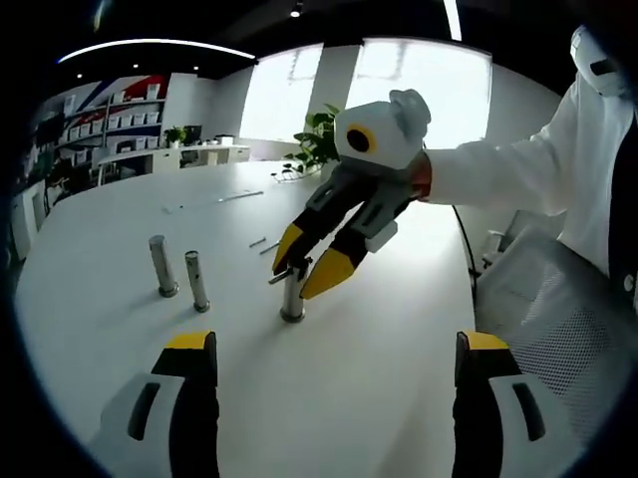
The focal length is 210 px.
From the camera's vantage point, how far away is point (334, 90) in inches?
93.41

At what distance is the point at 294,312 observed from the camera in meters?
0.19

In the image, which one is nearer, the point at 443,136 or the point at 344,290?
the point at 344,290

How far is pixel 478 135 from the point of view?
5.675ft

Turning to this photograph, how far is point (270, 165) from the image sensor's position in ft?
3.71

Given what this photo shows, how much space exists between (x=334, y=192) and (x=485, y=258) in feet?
5.61

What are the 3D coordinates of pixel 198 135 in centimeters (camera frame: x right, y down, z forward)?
(-235.9, -189.3, 279.6)

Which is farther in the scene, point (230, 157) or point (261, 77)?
point (261, 77)

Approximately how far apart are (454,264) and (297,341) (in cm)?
37.1

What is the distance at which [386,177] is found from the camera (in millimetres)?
184

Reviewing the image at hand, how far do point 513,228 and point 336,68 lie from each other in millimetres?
3023

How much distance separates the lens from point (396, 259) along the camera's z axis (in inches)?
14.51

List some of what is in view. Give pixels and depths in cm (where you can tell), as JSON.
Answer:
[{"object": "cotter pin", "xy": [280, 276]}, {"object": "tall pin", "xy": [161, 265], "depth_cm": 16.1}, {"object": "shorter pin", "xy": [197, 282], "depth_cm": 16.3}]

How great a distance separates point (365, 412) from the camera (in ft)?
0.40

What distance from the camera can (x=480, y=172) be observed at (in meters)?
0.19

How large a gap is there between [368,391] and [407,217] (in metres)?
0.59

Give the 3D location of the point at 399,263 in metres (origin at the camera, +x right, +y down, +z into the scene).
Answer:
(0.115, 0.034, 0.356)

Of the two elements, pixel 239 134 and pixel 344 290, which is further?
pixel 239 134
